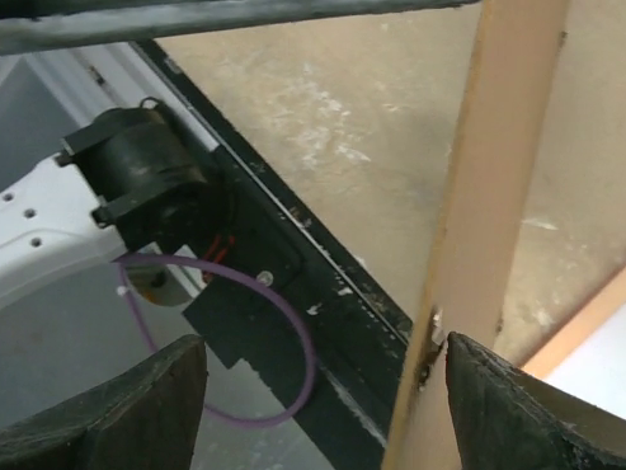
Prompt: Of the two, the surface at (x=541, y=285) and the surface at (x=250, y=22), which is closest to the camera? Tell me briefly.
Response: Closer: the surface at (x=250, y=22)

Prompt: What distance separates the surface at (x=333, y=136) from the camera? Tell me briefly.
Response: About 44.9 cm.

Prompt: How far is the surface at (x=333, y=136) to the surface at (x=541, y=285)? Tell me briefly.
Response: ~19.7 cm

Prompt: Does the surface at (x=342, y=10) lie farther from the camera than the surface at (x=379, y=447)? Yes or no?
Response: No.

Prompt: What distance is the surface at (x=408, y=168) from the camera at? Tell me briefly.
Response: Approximately 42.8 cm.

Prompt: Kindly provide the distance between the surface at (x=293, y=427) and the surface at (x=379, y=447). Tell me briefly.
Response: roughly 7.2 cm

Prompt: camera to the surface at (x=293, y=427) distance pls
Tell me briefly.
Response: Depth: 45.2 cm.

